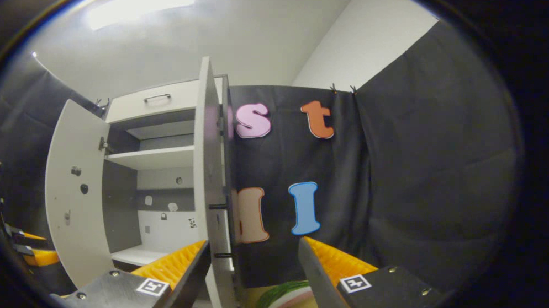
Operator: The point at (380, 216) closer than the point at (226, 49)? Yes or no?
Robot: Yes.
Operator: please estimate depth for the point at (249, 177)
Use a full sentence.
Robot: The distance from the camera to the point at (249, 177) is 0.85 metres.
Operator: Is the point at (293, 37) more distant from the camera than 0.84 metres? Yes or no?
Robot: Yes.
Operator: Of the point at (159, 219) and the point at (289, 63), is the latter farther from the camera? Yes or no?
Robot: Yes.
